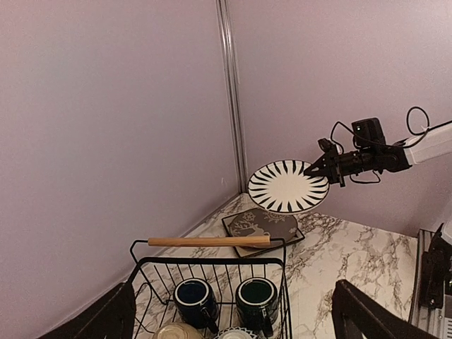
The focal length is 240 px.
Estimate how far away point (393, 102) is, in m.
0.538
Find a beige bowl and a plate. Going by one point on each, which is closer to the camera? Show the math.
Beige bowl: at (174, 330), depth: about 37.5 cm
Plate: at (280, 187), depth: about 58.6 cm
Depths: 37.5 < 58.6
Closer: beige bowl
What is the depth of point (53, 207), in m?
0.444
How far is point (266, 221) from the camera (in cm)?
76.4
